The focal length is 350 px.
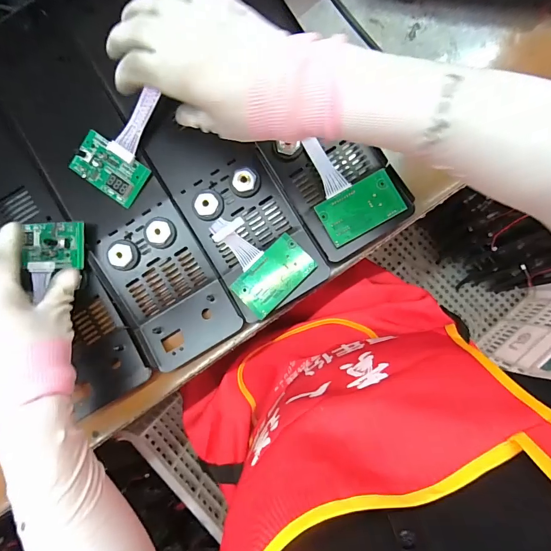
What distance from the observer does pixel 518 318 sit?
1.051 m

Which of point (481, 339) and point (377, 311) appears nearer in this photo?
point (377, 311)

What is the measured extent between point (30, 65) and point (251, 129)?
27.7cm

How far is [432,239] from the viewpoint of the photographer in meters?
1.107

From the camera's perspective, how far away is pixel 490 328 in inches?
43.97

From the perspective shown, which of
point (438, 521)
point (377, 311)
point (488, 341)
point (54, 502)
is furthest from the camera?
point (488, 341)

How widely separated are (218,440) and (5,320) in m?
0.295

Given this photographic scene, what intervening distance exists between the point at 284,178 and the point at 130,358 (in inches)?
9.18

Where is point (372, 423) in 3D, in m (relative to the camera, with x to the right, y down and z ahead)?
(0.067, 0.102, 0.245)

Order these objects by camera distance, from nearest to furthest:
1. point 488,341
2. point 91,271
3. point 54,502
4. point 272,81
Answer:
point 272,81 < point 54,502 < point 91,271 < point 488,341

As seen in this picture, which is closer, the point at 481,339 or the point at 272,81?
the point at 272,81

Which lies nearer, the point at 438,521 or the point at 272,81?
the point at 438,521

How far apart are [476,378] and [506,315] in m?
1.034

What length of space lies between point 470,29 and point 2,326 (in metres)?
0.508

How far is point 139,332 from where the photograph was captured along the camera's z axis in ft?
1.159

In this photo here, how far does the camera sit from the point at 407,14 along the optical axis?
1.179ft

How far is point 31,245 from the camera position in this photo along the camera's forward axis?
0.345m

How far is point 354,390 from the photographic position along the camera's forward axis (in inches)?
11.37

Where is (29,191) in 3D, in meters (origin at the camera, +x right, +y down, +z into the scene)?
(-0.248, -0.085, 0.359)

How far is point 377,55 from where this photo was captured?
8.72 inches

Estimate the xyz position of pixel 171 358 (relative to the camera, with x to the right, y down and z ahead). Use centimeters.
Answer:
(-10.2, 8.2, 34.9)

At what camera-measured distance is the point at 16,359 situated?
27.2cm

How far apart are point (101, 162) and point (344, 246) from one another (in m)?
0.252
